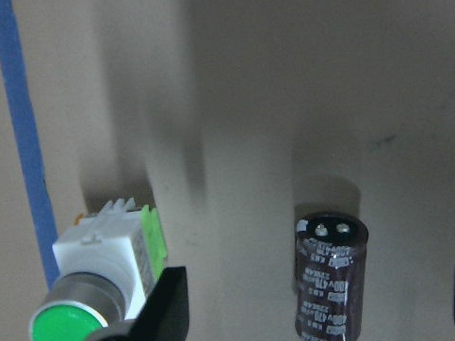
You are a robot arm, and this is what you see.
**Approach-axis distance from fingertips to the small dark cylindrical capacitor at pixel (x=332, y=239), please.**
2.0cm

**How far is the small dark cylindrical capacitor displaced vertically from the end effector's aim, in the end effector frame?**
up by 0.6cm

**How far does the green-capped push button sit from the gripper fingertips?**
8.8cm

**Relative to my fingertips, how far to the side is the small dark cylindrical capacitor?**
right by 0.8cm

